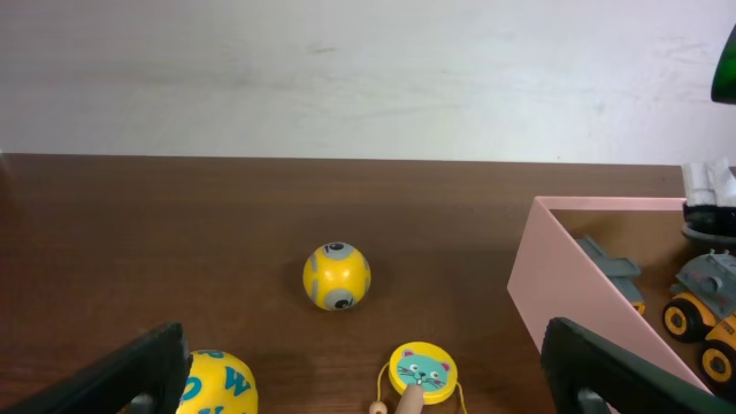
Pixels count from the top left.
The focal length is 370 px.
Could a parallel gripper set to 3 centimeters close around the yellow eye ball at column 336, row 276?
no
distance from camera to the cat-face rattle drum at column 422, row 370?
The camera is 0.27 meters from the cat-face rattle drum at column 422, row 370.
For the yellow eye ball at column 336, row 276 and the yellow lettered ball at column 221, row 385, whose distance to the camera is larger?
That's the yellow eye ball.
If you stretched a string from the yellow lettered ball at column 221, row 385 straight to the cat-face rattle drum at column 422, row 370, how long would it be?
roughly 0.14 meters
